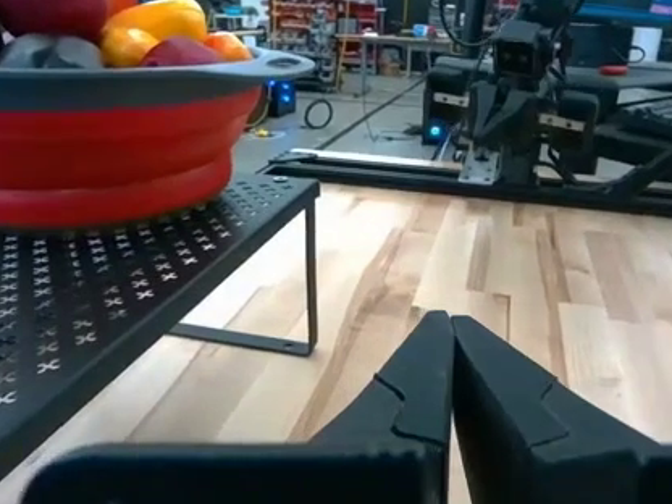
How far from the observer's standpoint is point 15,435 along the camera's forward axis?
0.144 metres

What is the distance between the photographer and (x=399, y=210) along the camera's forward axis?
530 mm

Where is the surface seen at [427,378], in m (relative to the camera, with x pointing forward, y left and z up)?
(0.074, -0.013, -0.018)

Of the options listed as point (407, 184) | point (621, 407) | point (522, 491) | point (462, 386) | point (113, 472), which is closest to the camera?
point (113, 472)

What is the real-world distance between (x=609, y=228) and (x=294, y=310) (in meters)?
0.330

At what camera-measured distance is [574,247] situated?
1.481 ft

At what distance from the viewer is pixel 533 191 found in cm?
55.1

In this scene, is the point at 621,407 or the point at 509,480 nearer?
the point at 509,480

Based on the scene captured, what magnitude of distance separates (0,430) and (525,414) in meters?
0.137

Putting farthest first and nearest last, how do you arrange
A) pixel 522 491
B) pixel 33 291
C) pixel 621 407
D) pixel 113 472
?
pixel 621 407 > pixel 33 291 > pixel 522 491 > pixel 113 472

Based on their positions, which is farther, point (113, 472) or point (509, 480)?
point (509, 480)

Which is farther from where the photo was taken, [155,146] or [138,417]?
[138,417]

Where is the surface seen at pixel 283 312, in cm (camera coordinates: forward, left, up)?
(38.7, 3.6, -4.4)

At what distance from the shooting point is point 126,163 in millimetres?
225

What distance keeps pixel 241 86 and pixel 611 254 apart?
1.193 ft

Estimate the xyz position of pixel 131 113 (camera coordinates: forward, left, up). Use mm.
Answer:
(208, 77, 53)

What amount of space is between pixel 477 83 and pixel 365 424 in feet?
1.668

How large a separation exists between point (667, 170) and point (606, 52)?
16.43 inches

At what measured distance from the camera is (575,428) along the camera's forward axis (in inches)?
2.28

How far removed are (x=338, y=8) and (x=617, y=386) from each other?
3814 millimetres

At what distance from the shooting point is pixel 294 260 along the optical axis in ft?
1.470

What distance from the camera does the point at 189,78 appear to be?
0.684ft

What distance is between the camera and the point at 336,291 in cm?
40.5
